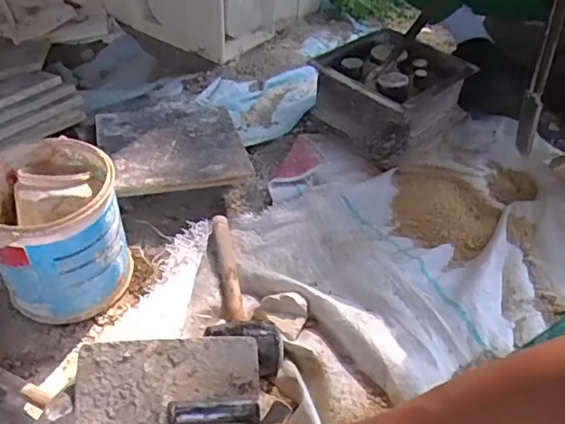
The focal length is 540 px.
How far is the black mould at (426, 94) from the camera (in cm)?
110.9
